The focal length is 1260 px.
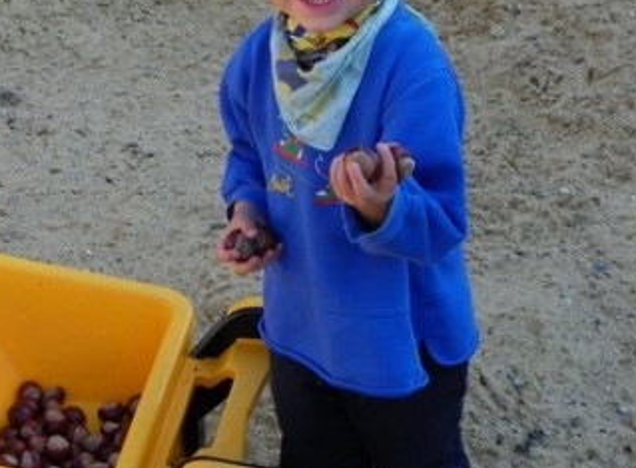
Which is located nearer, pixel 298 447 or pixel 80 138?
pixel 298 447

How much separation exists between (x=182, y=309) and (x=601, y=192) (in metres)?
1.27

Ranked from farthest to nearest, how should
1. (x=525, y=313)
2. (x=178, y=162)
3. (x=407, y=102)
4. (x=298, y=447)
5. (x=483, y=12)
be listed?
(x=483, y=12)
(x=178, y=162)
(x=525, y=313)
(x=298, y=447)
(x=407, y=102)

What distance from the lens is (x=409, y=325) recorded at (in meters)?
1.67

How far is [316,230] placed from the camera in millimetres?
1625

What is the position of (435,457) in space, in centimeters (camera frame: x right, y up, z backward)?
(17, -33, -187)

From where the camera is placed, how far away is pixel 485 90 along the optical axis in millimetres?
3460

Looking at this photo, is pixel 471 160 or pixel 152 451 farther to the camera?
pixel 471 160

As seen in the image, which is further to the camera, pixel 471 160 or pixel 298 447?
pixel 471 160

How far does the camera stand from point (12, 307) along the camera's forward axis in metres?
2.24

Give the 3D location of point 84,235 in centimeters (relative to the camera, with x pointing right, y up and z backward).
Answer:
(-54, 0, -288)

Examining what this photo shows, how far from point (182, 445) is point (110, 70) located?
172cm

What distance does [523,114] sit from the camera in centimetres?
334

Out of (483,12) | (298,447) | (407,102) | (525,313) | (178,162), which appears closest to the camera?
(407,102)

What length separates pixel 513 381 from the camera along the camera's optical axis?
2480 mm

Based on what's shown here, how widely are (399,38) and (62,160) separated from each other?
180cm

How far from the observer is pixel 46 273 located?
2181mm

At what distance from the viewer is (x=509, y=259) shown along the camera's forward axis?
2825mm

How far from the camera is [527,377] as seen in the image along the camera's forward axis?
2489 mm

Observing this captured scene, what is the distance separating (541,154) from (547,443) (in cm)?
101

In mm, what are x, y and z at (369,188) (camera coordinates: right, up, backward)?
(54, 49, -1339)

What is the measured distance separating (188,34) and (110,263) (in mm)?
1160

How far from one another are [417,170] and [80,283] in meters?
0.90
